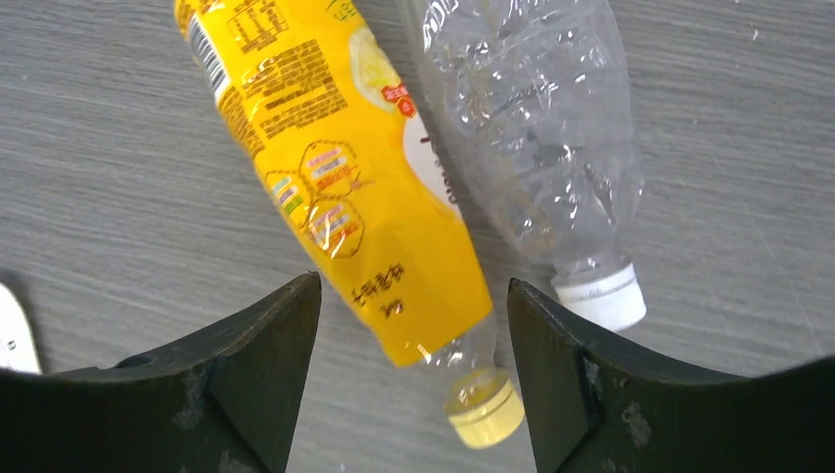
In inches, how far is the yellow bottle from the fingertips along x, y and z, given camera axes x right, y down, z forward? Positive values mean it lies in that axis's positive direction from the fingertips. (-1.1, -1.5, 0.3)
